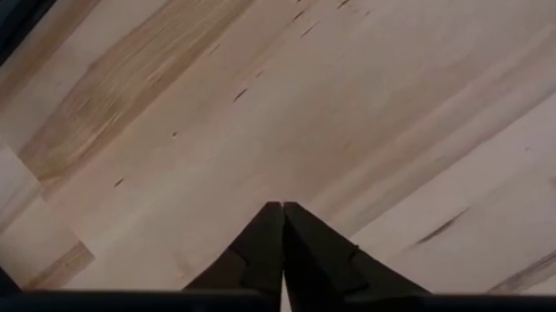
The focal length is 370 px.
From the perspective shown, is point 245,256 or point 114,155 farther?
point 114,155

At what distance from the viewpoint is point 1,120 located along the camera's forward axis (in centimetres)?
18.9

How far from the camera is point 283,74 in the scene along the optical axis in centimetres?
17.1

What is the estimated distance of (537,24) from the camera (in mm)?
158

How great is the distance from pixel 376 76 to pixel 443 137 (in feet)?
0.132

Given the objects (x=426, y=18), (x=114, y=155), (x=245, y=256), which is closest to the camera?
(x=245, y=256)

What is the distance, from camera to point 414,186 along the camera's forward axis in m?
0.174

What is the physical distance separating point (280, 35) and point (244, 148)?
5.5 cm

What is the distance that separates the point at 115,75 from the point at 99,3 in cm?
3.5

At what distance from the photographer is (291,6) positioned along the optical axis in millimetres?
166

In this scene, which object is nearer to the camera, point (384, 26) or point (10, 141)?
point (384, 26)

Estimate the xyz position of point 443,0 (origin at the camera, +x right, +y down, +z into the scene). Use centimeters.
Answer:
(6.9, -6.5, 16.0)

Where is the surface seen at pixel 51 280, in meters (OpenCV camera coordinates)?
(-0.131, 0.073, 0.204)

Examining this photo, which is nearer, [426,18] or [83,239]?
[426,18]

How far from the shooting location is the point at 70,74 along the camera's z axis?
0.594 feet

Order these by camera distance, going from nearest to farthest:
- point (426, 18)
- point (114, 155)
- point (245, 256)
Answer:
point (245, 256), point (426, 18), point (114, 155)

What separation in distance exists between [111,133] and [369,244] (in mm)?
141

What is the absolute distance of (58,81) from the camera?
18.2cm

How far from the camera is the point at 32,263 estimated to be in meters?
0.203

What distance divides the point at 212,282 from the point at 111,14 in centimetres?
16.1

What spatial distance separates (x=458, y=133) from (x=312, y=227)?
0.365ft

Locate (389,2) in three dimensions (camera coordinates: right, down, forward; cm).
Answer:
(4.7, -6.6, 16.2)

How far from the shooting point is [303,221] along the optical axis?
0.090m
